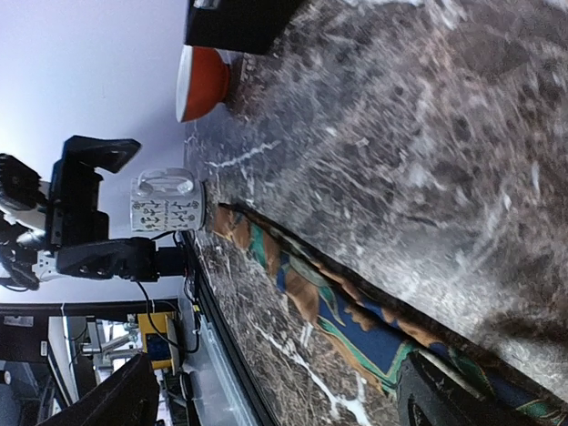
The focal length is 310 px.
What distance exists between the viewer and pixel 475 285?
0.314ft

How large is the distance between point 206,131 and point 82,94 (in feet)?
1.359

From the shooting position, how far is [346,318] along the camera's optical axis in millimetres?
145

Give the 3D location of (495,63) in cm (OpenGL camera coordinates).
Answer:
(7.4, 5.2, -8.3)

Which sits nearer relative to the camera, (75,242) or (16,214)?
(16,214)

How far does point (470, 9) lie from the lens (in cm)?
8.7

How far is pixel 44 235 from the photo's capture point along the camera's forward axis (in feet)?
0.785

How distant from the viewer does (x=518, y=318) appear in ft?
0.258

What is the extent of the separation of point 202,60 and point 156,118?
443 mm

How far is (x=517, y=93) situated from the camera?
78 millimetres

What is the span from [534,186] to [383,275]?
0.266 ft

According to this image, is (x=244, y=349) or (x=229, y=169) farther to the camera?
(x=229, y=169)

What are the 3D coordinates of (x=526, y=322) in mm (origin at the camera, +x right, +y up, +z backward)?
(79, -35, -76)

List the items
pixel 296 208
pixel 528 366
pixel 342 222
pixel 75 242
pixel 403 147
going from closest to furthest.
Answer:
pixel 528 366 < pixel 403 147 < pixel 342 222 < pixel 296 208 < pixel 75 242

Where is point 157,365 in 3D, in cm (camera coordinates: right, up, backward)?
(-39.0, -47.0, -82.8)

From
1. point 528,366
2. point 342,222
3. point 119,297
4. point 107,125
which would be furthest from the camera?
point 119,297

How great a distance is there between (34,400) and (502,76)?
608.1 centimetres

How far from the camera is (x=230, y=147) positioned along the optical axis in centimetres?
36.1

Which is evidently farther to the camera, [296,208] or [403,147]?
[296,208]

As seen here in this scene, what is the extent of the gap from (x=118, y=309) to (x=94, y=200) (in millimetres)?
640

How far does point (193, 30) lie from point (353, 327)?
0.239 m

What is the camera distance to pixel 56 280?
698 millimetres

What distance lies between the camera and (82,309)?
73.7cm
